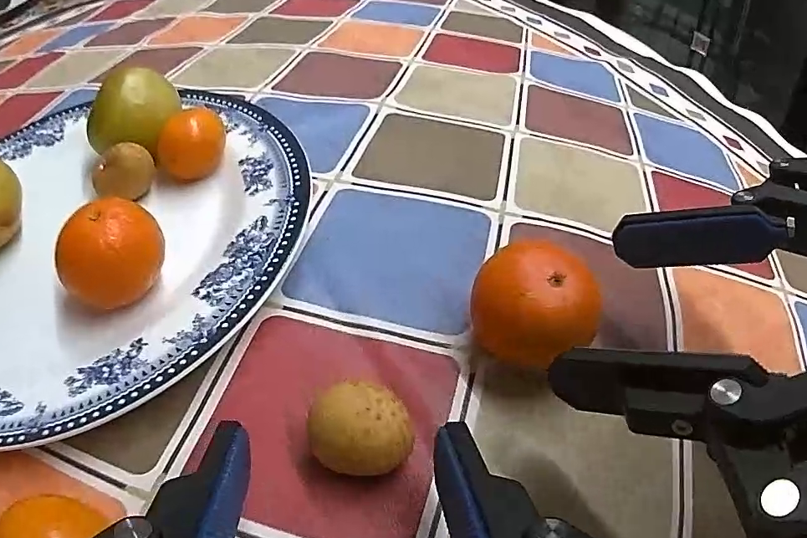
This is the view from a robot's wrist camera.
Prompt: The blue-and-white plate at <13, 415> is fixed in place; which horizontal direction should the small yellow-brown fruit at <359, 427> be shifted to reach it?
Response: left

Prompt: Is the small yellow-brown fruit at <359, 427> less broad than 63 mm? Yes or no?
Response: yes

